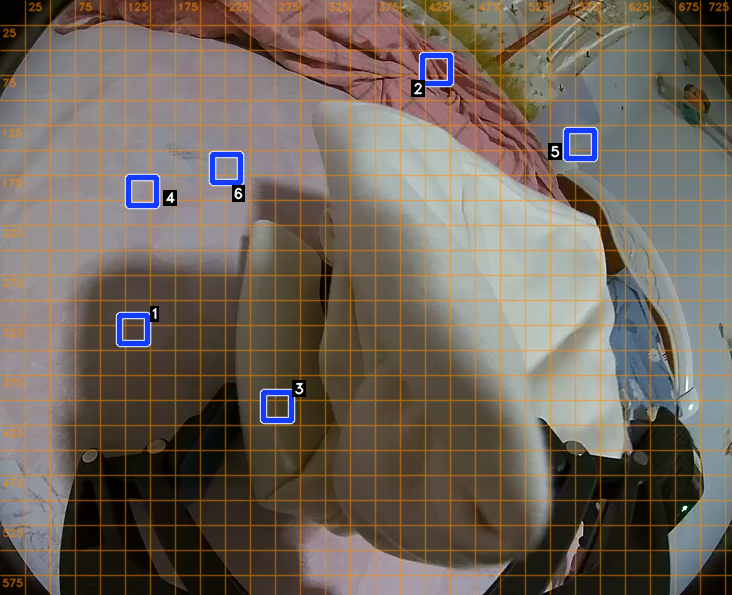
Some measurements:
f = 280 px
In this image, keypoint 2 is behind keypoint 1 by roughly 44 centimeters.
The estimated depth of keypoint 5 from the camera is 106 centimeters.
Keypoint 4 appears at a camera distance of 10 centimeters.
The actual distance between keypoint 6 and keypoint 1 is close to 11 centimeters.
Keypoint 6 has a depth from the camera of 14 centimeters.
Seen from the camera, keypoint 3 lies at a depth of 10 centimeters.
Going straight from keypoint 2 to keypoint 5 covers 122 centimeters.
